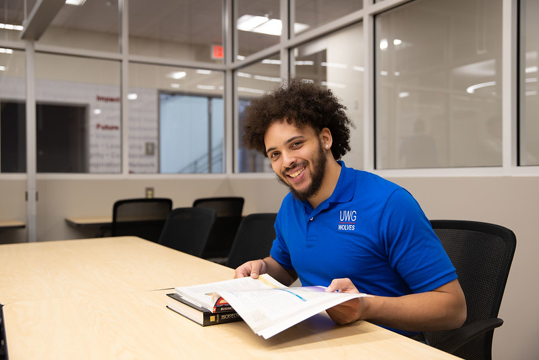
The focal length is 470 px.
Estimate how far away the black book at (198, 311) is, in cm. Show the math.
Edge pixels: (167, 297), (242, 320)
Physical size ≈ 19.2 cm
Apparent size = √((242 - 167)² + (320 - 297)²) = 78 px
Distance = focal length · physical size / apparent size = 470 · 19.2 / 78 = 115.7 cm
